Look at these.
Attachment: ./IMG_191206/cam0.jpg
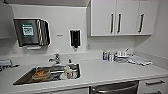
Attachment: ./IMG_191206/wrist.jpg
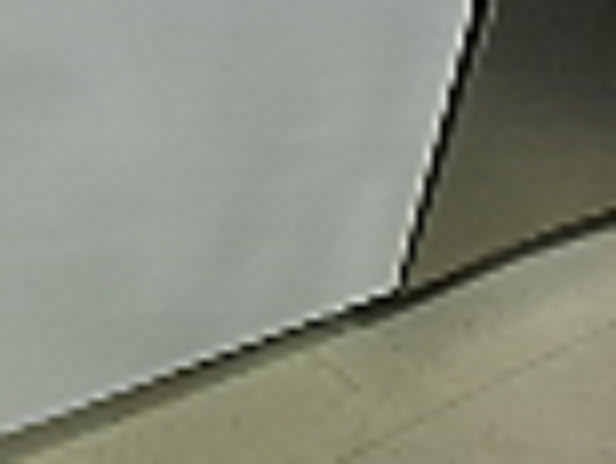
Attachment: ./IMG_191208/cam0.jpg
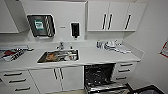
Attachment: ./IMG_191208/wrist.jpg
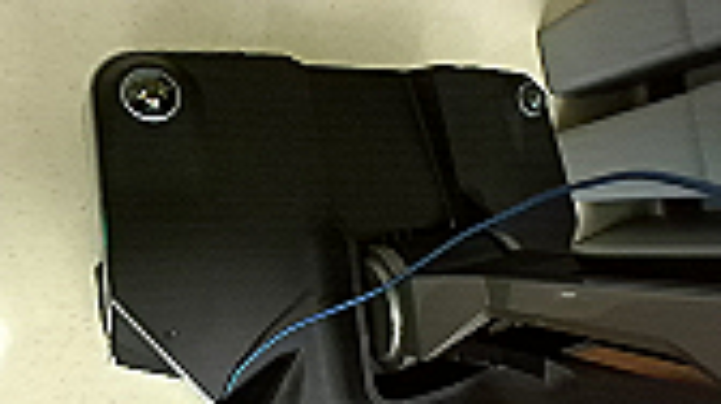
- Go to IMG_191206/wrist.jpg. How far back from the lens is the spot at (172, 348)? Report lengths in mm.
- I'd estimate 654 mm.
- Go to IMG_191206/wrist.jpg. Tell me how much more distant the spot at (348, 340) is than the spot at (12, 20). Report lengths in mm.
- 453 mm, approximately.
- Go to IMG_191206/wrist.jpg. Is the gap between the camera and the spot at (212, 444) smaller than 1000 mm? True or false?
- true
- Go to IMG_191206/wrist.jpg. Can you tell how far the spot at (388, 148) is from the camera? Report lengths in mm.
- 658 mm, roughly.
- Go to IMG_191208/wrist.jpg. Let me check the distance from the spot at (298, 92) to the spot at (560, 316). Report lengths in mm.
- They're about 358 mm apart.
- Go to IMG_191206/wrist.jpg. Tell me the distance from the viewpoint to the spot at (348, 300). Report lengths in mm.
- Roughly 765 mm from the viewpoint.
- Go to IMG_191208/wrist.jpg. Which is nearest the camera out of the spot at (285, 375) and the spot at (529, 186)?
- I'd say the spot at (285, 375).
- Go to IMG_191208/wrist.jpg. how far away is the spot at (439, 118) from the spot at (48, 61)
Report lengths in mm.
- Looks like 612 mm.
